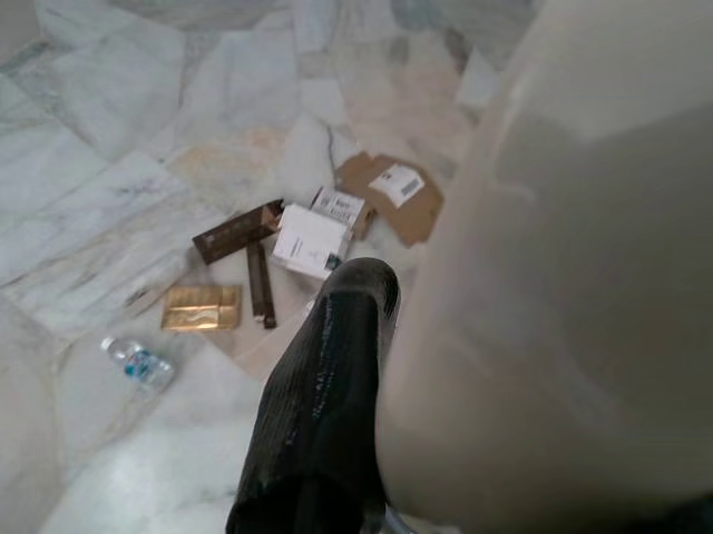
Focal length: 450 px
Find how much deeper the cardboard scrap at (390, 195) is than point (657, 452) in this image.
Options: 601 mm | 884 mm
884 mm
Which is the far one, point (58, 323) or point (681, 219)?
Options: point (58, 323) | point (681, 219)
point (58, 323)
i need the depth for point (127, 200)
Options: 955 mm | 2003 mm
955 mm
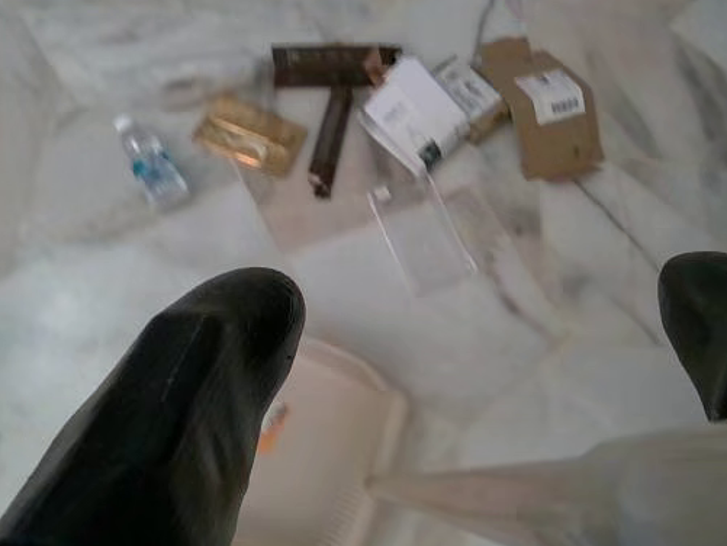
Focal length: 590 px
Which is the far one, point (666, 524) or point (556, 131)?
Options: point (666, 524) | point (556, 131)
point (556, 131)
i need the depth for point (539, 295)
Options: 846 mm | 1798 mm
846 mm
